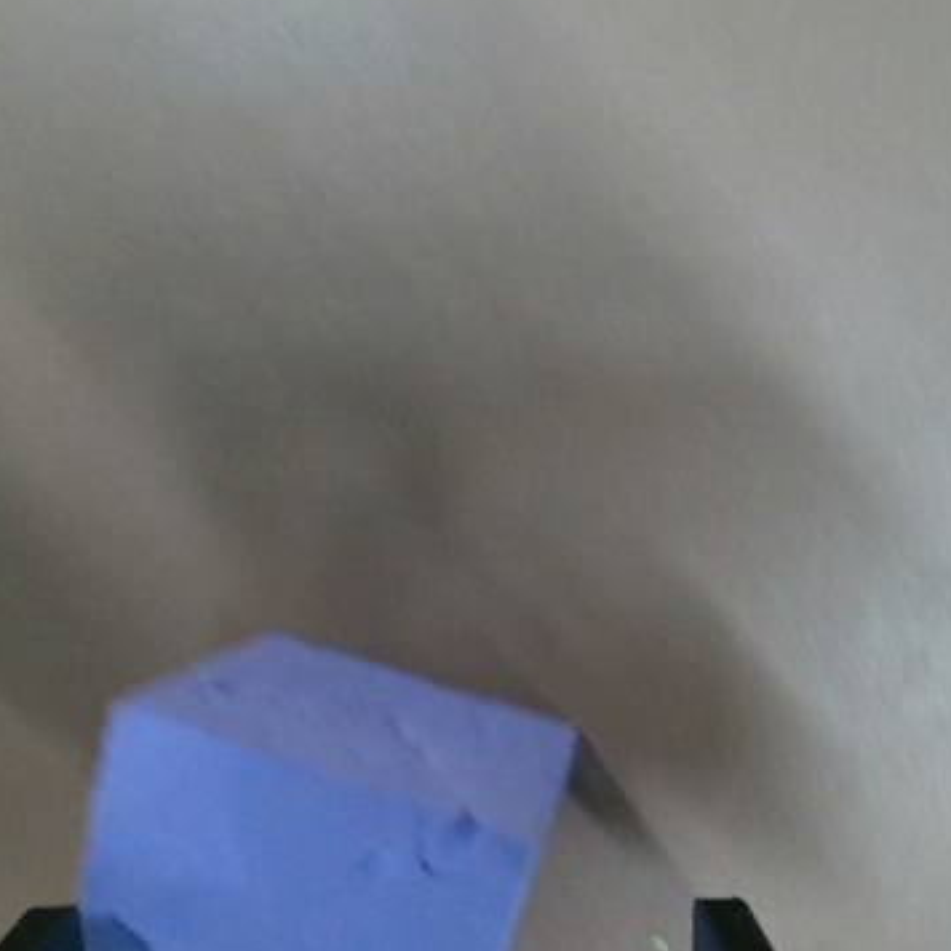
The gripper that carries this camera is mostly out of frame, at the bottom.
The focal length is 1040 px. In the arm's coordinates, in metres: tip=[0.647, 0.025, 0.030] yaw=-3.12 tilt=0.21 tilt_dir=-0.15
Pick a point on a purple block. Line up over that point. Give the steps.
Purple block: at (319, 920)
Going straight down, the gripper lands at: (392, 914)
Gap right in the image ≈ -0.002 m
Gap up in the image ≈ 0.012 m
Image right, in the arm's axes = (cos(yaw), sin(yaw)) = (cos(-3.12), sin(-3.12)) = (-1.000, -0.022)
Image up, in the arm's axes = (-sin(yaw), cos(yaw)) = (0.022, -1.000)
Move = gap right × image right + gap up × image up = -0.002 × (-1.000, -0.022) + 0.012 × (0.022, -1.000) = (0.002, -0.012) m
Target = tip + move = (0.647, 0.025) + (0.002, -0.012) = (0.649, 0.013) m
Length of the move = √(0.002² + (-0.012)²) = 0.012 m
Lined up before the move (within 0.02 m)? 0.012 < 0.02, so yes
